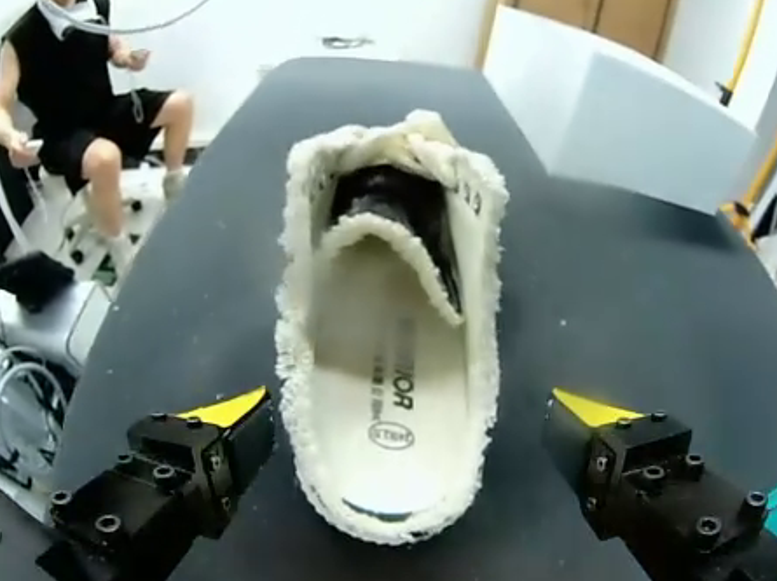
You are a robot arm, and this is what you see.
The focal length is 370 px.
Prompt: please estimate depth for the shoe at (386, 299)
Response: 17.0 cm.

Prompt: Would the shoe at (386, 299) make it through a 3 cm-wide passage?
Response: no

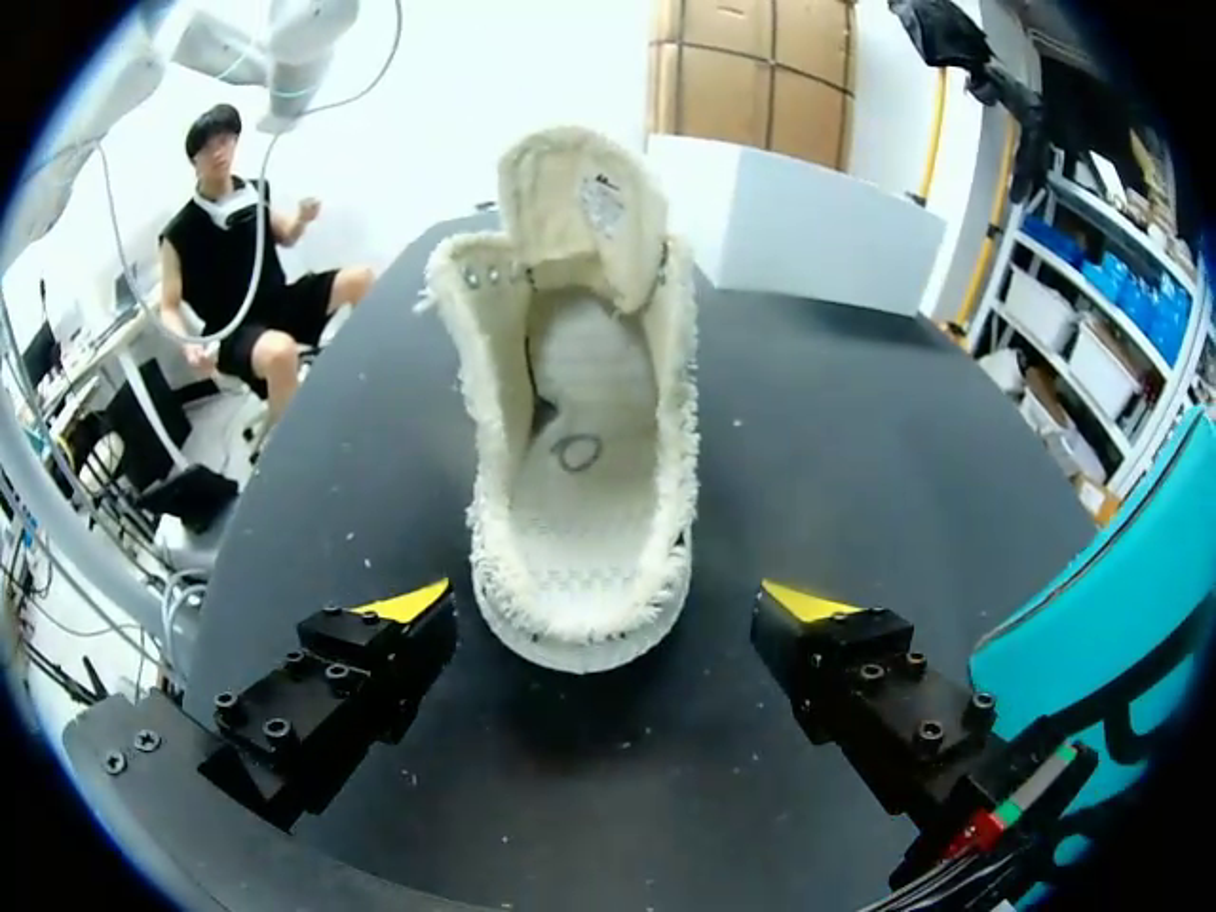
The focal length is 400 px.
Prompt: please estimate depth for the insole
Response: 16.7 cm.

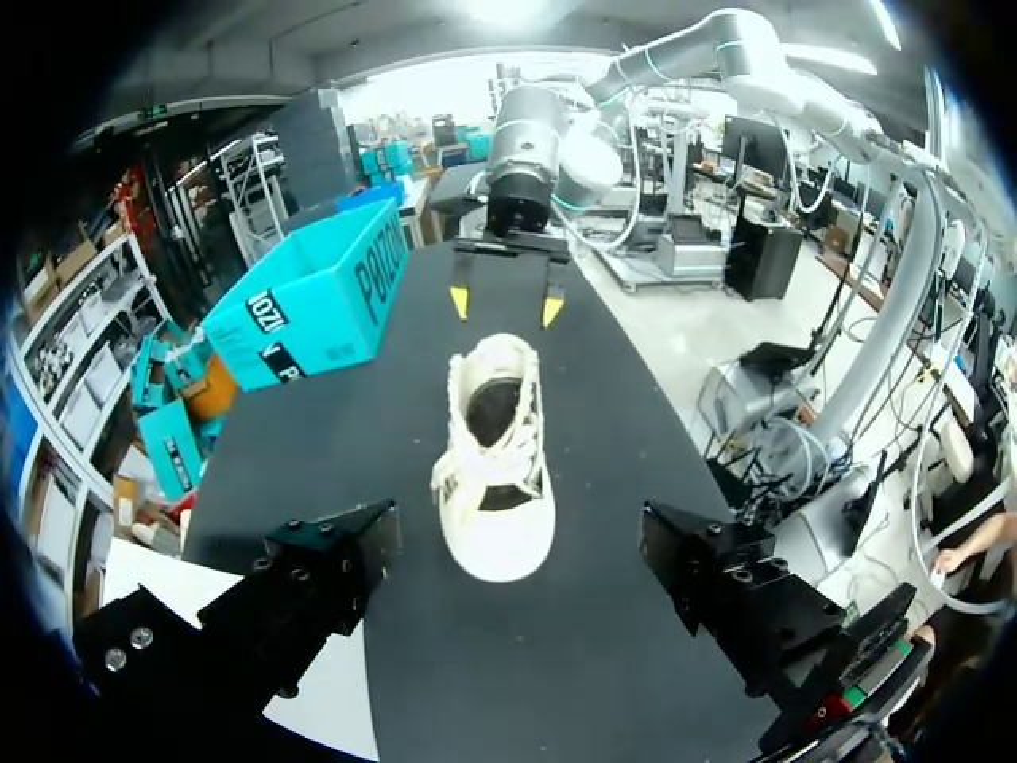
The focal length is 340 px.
Prompt: please estimate depth for the shoe
Response: 24.3 cm.

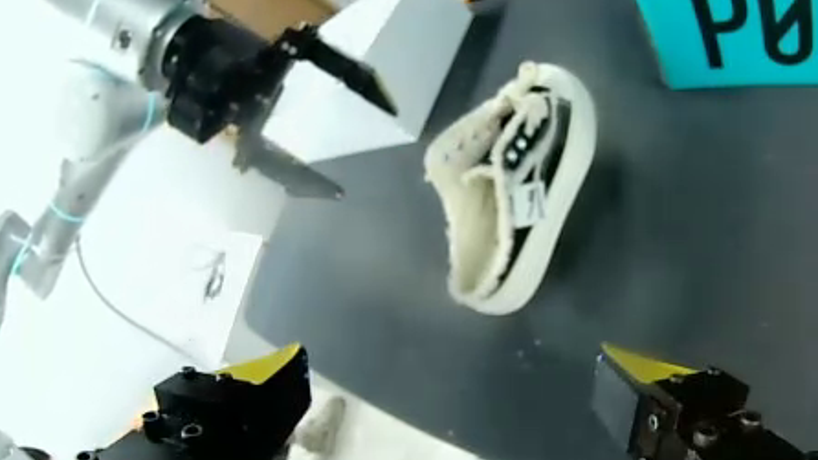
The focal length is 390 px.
Prompt: please estimate depth for the shoe at (508, 167)
Response: 30.4 cm.

